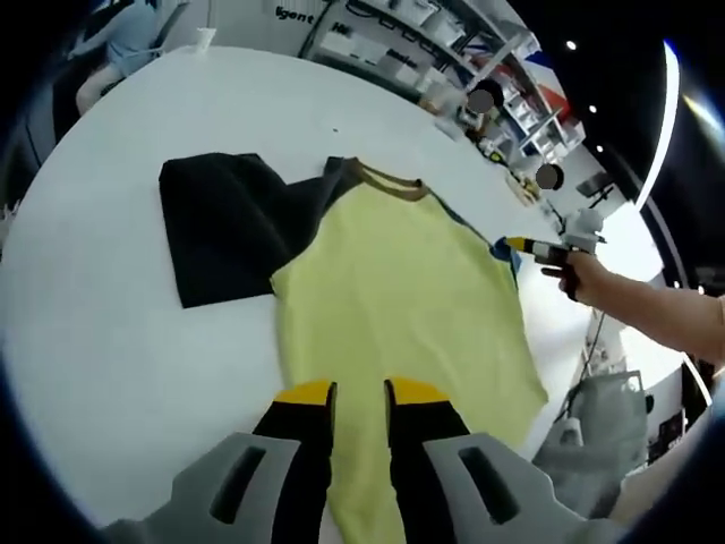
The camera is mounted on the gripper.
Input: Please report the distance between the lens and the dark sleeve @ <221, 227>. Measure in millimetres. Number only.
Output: 151
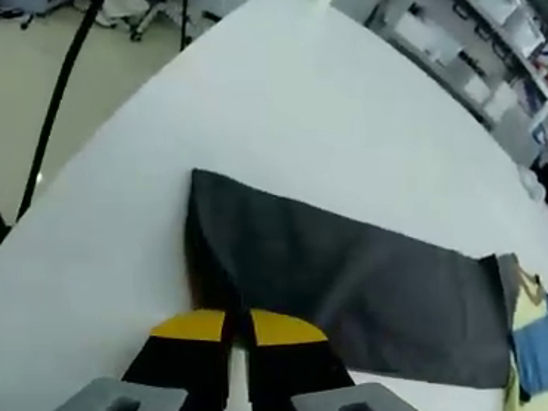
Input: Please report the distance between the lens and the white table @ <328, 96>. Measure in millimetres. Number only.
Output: 325
